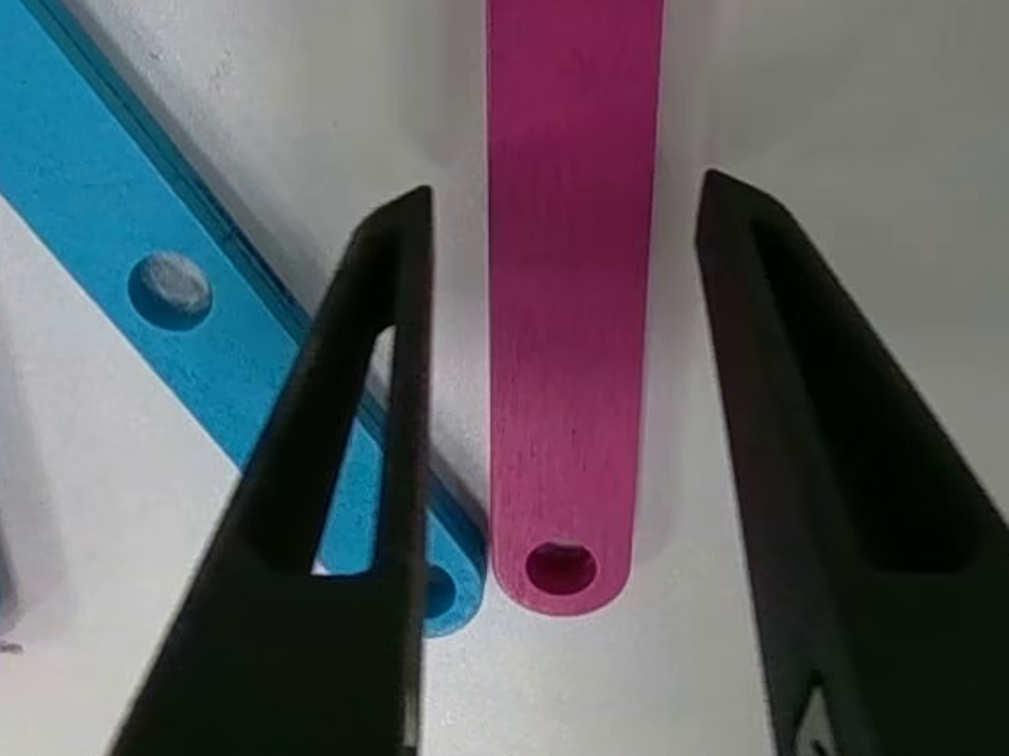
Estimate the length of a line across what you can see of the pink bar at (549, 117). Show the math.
Actual size ~ 1.7 cm
Opposite edges: (487, 117), (655, 117)
Apparent size = 655 - 487 = 168 px
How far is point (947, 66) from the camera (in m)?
0.122
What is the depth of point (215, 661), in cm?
7.8
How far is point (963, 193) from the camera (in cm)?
12.8
